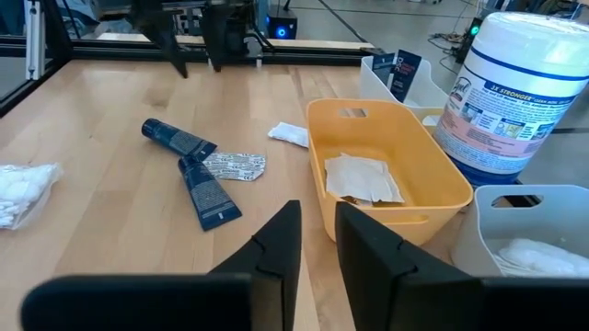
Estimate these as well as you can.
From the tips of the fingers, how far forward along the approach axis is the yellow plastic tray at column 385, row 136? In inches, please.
Roughly 12.8 in ahead of the tips.
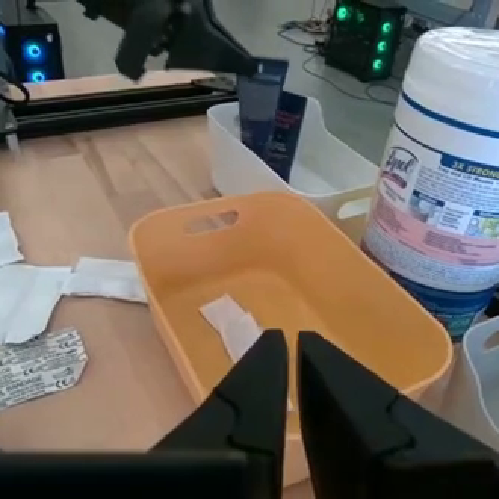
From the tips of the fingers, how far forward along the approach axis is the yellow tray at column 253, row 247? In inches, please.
Roughly 11.6 in ahead of the tips.
